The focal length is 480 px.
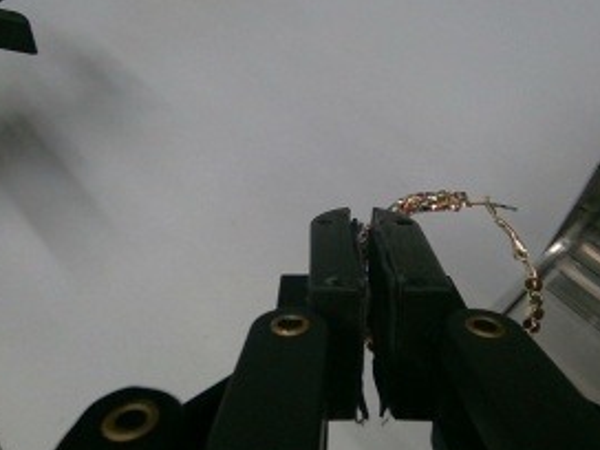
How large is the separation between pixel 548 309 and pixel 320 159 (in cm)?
15.3

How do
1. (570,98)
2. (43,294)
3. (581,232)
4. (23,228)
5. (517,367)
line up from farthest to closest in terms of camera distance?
(23,228) > (43,294) > (570,98) > (581,232) > (517,367)

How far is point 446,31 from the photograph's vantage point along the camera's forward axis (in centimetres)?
32.4

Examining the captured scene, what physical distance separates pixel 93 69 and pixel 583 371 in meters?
0.393

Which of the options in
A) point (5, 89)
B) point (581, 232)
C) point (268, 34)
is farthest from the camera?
point (5, 89)

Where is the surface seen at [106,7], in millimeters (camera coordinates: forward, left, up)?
(420, 170, 192)

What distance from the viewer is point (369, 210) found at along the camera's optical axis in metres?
0.279

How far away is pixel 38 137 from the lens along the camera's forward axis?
366 mm

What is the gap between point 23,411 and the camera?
272mm

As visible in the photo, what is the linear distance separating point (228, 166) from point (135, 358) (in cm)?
12.9

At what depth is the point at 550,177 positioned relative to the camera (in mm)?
262

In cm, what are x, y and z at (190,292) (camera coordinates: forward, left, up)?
(28.1, 6.3, -3.9)

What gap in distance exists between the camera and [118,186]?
1.078ft

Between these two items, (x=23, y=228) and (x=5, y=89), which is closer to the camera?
(x=23, y=228)

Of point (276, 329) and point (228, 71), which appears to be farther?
point (228, 71)

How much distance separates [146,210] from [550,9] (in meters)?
0.300

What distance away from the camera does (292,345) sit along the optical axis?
66 mm

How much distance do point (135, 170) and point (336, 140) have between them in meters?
0.140

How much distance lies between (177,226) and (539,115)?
0.230 meters

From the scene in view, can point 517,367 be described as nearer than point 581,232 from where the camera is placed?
Yes

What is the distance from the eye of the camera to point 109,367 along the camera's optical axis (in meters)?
0.273

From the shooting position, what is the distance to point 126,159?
33.7cm

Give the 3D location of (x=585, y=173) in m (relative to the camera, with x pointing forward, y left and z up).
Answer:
(0.259, -0.157, 0.029)
